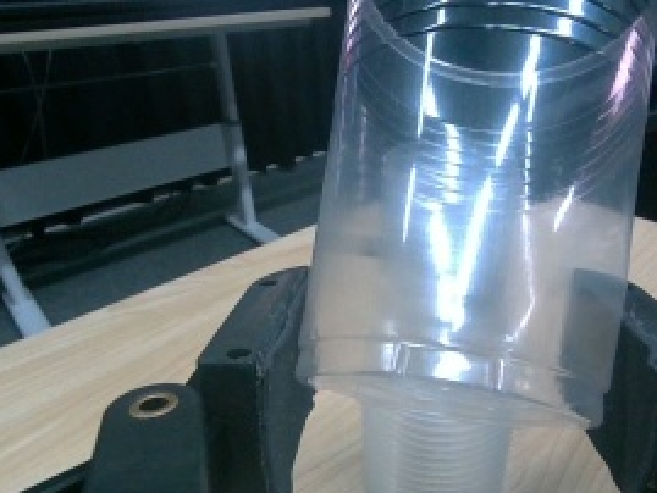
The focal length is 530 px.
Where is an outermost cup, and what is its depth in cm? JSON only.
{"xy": [492, 91], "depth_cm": 7.3}
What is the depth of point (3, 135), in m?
1.56
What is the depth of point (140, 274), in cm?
167.1
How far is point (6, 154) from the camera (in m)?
1.58
